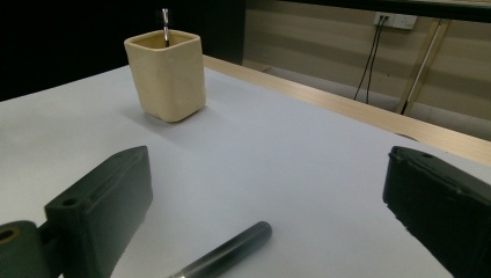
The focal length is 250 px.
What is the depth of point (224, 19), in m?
1.195
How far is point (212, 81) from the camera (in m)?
0.483
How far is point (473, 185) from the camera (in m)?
0.062
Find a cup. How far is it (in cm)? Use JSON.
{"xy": [168, 68], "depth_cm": 31.4}
